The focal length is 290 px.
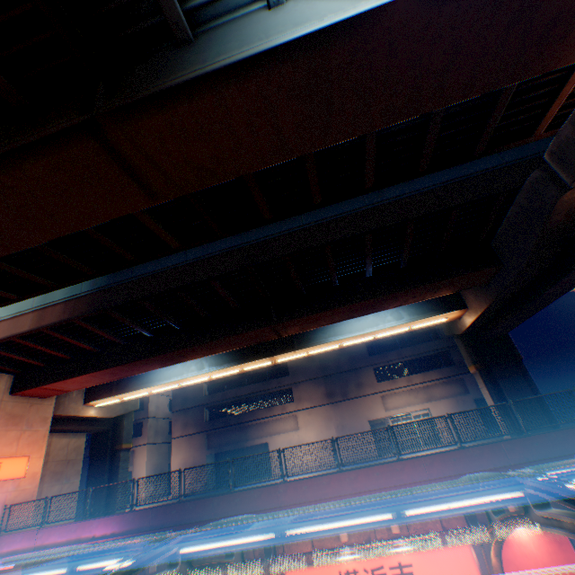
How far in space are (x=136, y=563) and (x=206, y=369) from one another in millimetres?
15711

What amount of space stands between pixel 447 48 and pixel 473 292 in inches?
583

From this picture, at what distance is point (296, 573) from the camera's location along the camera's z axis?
1062cm

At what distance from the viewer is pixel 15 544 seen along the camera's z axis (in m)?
13.7

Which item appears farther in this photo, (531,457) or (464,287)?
(464,287)

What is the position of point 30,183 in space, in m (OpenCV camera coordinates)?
(-5.16, -2.08, 5.77)

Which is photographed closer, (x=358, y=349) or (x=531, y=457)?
(x=531, y=457)

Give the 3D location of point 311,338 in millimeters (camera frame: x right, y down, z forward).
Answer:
(1615, 3443, 19500)

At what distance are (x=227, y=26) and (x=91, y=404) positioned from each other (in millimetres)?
25940

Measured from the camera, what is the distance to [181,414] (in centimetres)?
3575

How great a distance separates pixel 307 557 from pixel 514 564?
6.98 m

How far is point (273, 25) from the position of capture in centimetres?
481

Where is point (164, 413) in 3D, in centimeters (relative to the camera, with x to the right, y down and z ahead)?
(-1681, 1730, 3941)

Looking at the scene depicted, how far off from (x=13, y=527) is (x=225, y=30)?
947 inches

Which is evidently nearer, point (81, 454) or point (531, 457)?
point (531, 457)

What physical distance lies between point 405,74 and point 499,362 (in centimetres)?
2151

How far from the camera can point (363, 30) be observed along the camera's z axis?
4.55 meters

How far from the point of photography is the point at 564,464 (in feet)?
24.4

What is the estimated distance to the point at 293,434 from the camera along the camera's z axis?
3180 cm

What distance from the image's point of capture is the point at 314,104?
5.42 meters

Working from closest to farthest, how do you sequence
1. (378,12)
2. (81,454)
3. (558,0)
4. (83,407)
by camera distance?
(378,12)
(558,0)
(83,407)
(81,454)

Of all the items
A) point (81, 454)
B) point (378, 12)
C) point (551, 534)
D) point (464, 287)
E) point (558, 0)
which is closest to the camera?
point (378, 12)

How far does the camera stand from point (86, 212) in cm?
661
